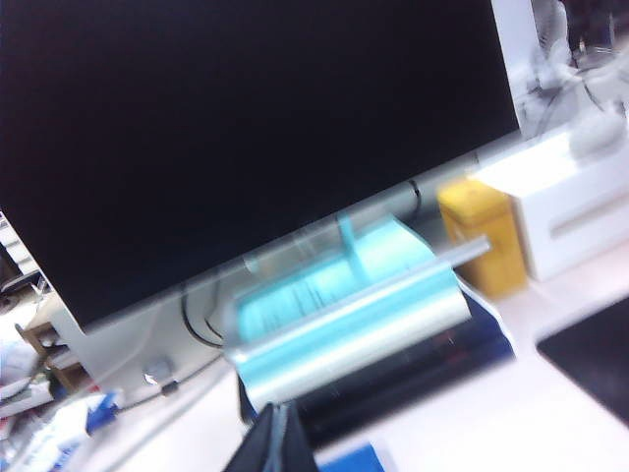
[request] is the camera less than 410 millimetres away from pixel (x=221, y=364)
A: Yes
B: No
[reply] B
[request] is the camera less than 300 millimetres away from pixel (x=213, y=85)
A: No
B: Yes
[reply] A
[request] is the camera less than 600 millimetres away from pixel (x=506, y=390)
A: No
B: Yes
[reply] B
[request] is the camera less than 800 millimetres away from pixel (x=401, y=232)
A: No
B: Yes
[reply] B
